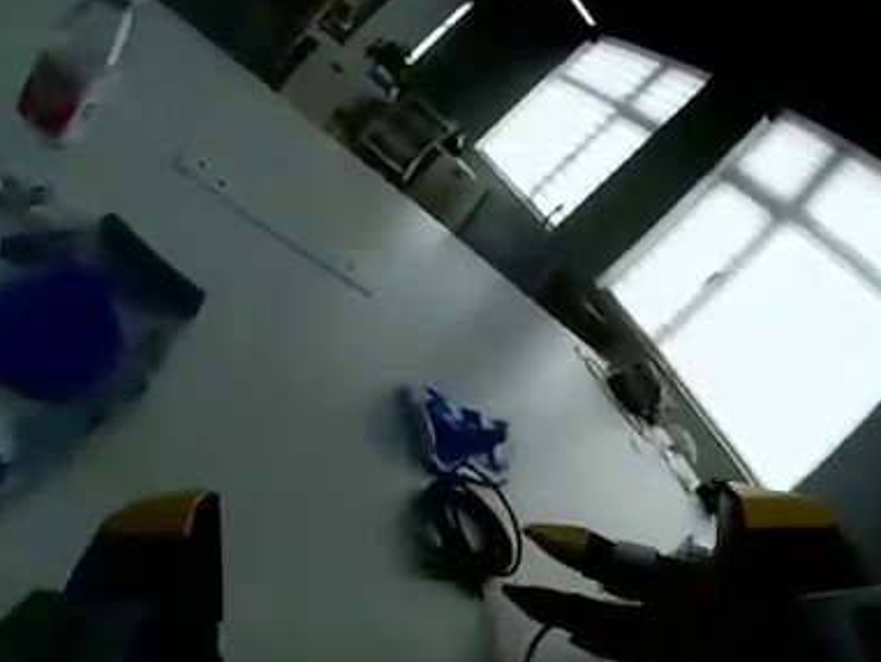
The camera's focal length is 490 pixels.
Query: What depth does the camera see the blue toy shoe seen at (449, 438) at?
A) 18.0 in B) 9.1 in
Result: A)
